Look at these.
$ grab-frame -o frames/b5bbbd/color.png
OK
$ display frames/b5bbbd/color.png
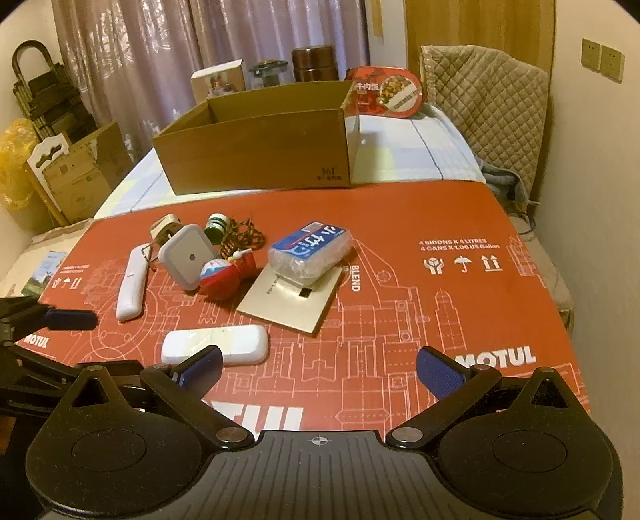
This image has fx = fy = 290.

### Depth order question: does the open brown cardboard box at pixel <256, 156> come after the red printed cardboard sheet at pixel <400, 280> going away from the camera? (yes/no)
yes

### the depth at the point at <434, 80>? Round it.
62 cm

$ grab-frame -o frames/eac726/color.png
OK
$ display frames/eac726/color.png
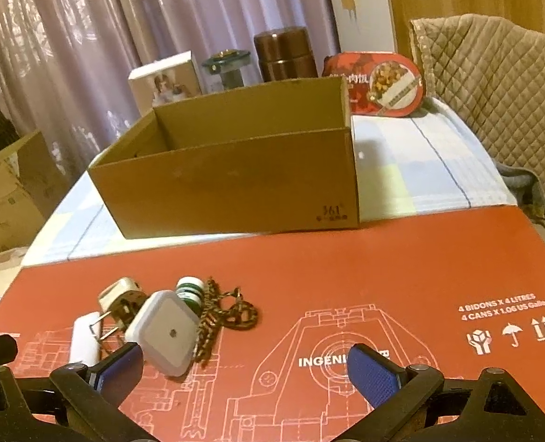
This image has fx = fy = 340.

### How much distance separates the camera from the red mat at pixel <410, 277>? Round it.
33 cm

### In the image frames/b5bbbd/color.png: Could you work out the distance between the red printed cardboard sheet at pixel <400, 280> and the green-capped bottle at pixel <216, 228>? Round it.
24 cm

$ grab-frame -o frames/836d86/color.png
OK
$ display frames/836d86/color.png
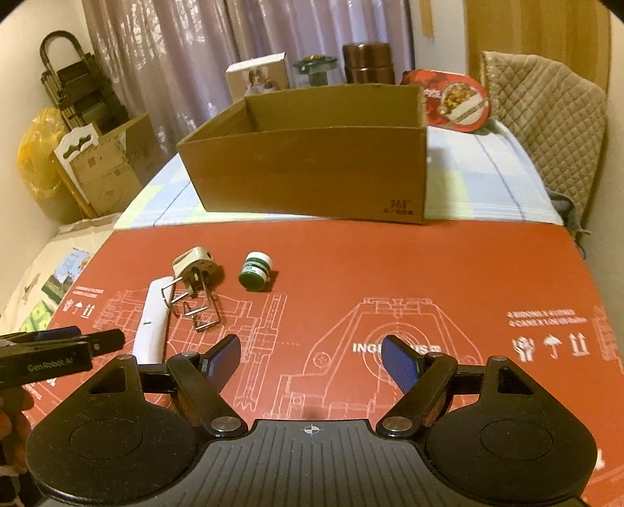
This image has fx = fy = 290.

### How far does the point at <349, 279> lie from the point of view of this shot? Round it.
31 cm

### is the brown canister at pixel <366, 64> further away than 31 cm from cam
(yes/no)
yes

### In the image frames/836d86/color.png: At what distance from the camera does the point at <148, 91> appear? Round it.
136 cm

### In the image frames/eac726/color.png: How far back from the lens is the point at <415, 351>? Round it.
27 cm

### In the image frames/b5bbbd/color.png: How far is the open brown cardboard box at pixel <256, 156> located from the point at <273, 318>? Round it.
27 cm

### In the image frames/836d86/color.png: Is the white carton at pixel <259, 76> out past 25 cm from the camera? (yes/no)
yes

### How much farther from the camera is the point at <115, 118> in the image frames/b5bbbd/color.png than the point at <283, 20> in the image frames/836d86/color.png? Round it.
35 cm

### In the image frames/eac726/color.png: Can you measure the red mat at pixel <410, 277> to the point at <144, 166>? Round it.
32 cm

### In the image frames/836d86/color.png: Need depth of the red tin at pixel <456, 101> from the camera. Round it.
48 cm

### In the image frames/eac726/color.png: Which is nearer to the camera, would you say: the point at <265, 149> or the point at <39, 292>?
the point at <265, 149>

